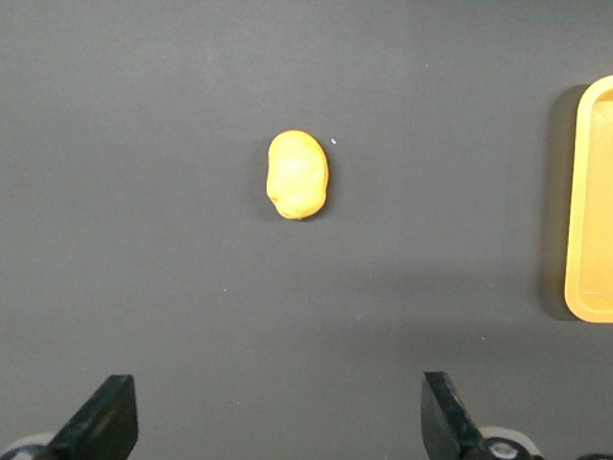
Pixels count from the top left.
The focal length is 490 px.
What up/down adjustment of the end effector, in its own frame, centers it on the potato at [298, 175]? 7.8 centimetres up
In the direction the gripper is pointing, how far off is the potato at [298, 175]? approximately 34.8 centimetres
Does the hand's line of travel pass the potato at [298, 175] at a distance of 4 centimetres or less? no
